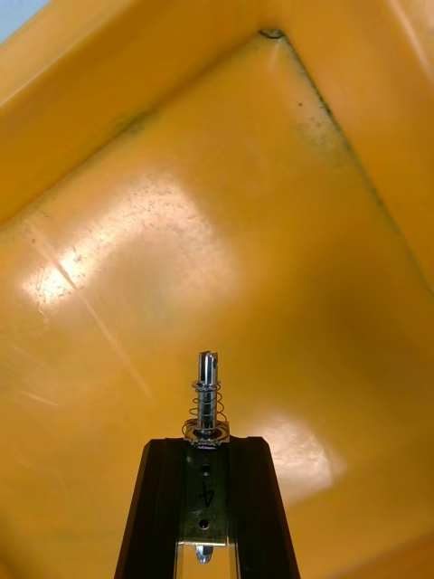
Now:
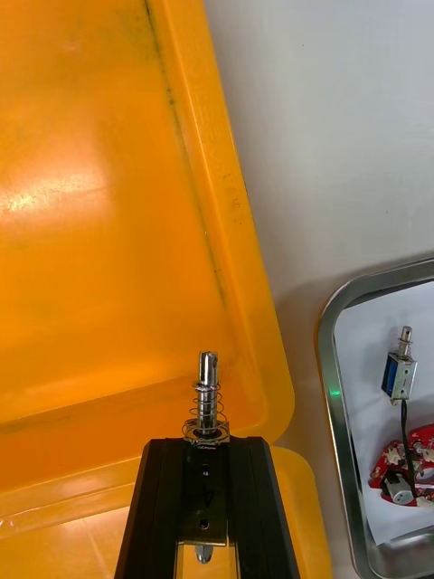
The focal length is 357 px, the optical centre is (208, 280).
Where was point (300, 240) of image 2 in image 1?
out of view
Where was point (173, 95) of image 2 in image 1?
[381, 194]
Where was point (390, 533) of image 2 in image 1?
out of view
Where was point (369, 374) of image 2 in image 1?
out of view
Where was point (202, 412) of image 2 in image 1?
moved
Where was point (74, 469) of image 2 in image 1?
out of view
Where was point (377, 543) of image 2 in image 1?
out of view
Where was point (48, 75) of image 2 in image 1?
[230, 222]
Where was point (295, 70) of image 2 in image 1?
out of view
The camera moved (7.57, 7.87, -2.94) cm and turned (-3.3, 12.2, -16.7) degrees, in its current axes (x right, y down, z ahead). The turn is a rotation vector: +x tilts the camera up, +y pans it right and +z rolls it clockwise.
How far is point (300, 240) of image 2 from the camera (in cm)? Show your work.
Same point in image 1: out of view, so can't triangulate
Depth ≈ 23.5 cm
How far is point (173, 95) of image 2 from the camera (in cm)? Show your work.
Same point in image 1: (381, 194)
Lens distortion: small
Corrected for the turn = (381, 194) rotated by (3.3, -12.2, 16.7) degrees = (315, 219)
Shift in x = 315 − 173 = 142 px
Pixels from centre = 315 − 208 = 107 px
Depth = (focal length × move right − pixels from centre × move ahead) / shift = (357 × 7.57 − 107 × (-2.94)) / 142 = (2702.49 − (-314.58)) / 142 = 3017.07 / 142 = 21.2 cm
